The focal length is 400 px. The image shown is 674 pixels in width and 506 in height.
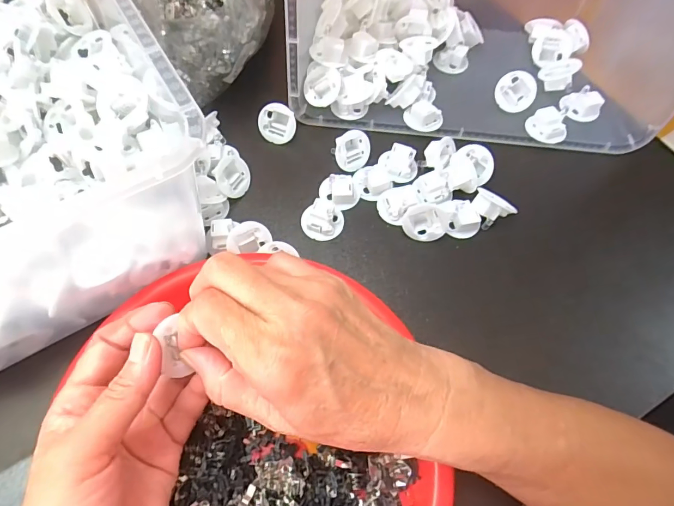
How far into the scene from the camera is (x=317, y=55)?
33.2 cm

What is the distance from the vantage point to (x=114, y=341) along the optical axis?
20.7cm

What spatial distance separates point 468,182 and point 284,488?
0.808 ft

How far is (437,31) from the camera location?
0.373 meters

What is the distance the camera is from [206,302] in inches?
6.95

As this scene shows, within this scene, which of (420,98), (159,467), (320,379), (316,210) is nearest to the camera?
(320,379)

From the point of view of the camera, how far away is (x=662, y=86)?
32.5cm

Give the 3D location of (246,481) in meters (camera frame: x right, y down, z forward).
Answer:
(-0.052, 0.129, 0.225)

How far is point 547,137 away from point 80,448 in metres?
0.381

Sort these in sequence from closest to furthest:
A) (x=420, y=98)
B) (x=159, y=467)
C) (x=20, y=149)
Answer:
(x=159, y=467), (x=20, y=149), (x=420, y=98)

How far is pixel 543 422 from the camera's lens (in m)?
0.204

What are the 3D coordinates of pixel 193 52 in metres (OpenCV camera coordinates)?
(-0.120, -0.167, 0.327)

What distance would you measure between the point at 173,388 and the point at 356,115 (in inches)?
10.30

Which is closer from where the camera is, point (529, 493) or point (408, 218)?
point (529, 493)

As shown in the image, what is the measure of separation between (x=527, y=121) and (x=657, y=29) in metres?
0.105

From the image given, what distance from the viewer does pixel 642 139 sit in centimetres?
34.7

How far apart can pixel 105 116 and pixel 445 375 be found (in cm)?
25.2

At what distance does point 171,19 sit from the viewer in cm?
31.8

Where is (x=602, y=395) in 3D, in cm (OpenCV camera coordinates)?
(22.7, 12.2, 36.2)

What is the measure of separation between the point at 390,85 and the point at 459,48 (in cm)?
8.3

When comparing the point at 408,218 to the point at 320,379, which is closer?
the point at 320,379

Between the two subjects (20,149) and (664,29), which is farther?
(664,29)

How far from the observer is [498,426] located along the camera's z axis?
19.4 cm
